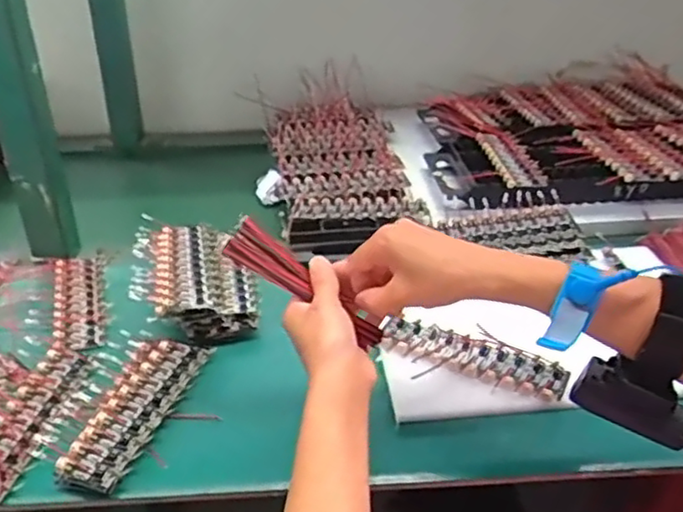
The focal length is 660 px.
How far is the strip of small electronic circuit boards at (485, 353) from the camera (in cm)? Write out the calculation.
Edges: (379, 342), (569, 374)
Actual span ≈ 16.6 cm
Span in the image = √((569 - 379)² + (374 - 342)²) = 193 px
Depth = focal length × actual span / span in the image = 660 × 16.6 / 193 = 56.8 cm
